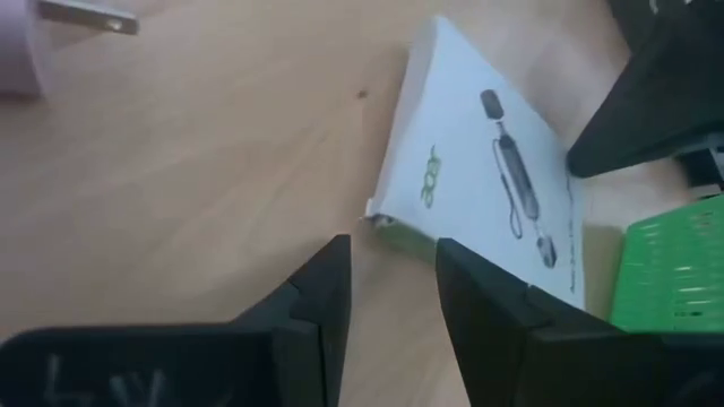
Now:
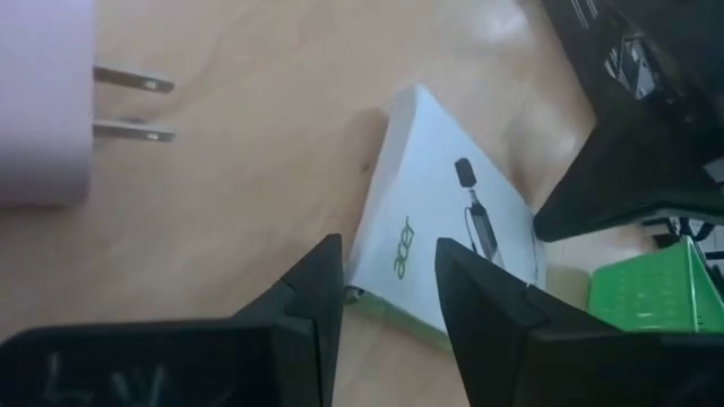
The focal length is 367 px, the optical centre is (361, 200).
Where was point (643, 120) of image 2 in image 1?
moved
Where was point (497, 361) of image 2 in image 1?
on the gripper
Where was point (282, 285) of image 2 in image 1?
on the gripper
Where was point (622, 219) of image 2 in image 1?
moved
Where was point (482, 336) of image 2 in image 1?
on the gripper
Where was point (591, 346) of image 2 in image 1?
on the gripper
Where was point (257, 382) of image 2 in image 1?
on the gripper
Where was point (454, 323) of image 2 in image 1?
on the gripper
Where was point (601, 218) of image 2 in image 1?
moved
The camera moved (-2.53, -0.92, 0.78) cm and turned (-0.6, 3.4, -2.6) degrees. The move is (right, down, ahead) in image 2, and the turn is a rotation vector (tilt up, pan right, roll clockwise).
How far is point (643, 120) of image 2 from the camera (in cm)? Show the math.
Match in image 1: it moved, so can't triangulate
Estimated depth ≈ 16.9 cm
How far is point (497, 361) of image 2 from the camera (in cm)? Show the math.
Match in image 1: it moves with the camera, so can't triangulate
Estimated depth ≈ 7.0 cm
